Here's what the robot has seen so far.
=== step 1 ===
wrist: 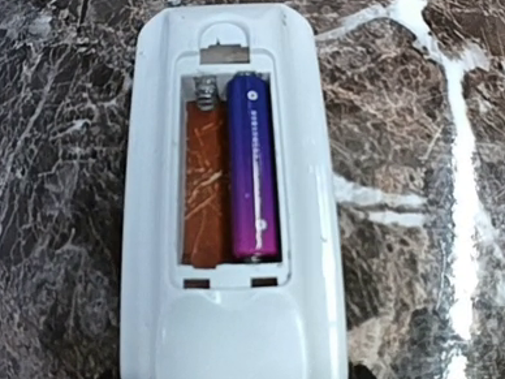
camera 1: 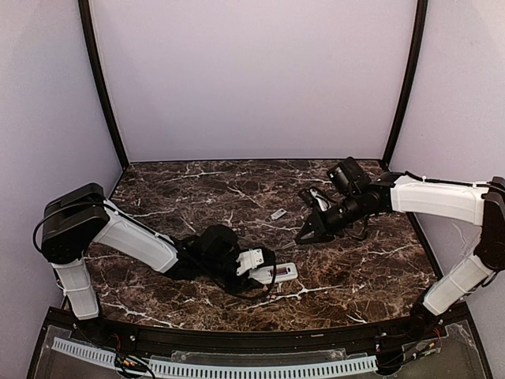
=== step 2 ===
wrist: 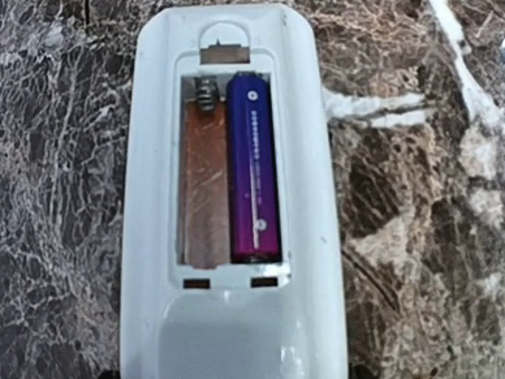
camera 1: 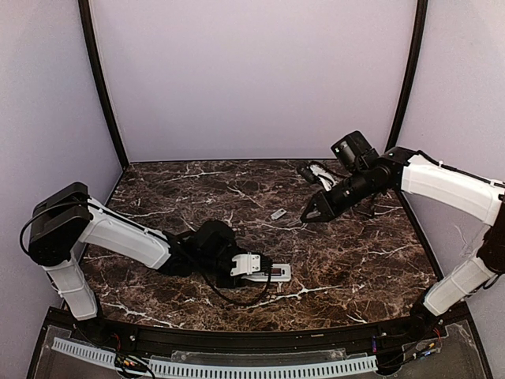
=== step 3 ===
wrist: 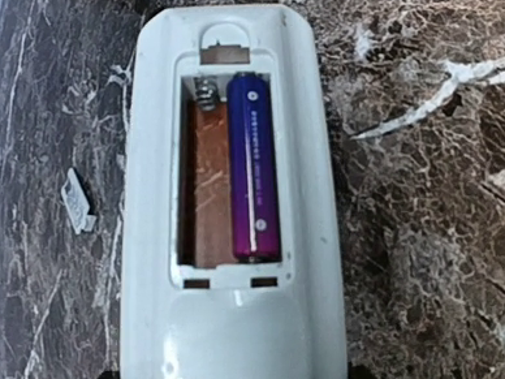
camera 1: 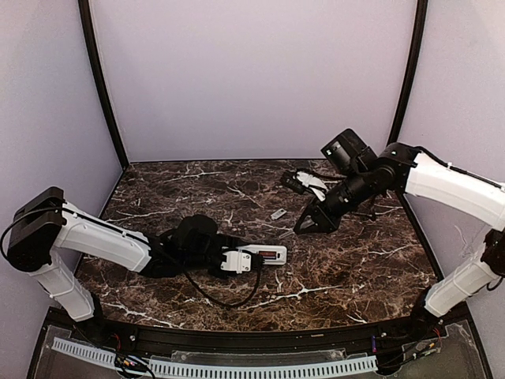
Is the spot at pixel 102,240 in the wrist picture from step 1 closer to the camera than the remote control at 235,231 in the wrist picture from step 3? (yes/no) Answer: no
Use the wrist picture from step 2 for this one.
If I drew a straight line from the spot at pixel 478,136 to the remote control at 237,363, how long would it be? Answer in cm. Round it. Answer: 8
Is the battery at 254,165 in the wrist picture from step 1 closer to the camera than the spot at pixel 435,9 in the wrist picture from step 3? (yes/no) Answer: yes
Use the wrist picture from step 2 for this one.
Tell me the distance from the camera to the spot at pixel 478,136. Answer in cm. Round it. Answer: 11
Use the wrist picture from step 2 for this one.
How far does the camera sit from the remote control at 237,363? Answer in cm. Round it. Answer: 8
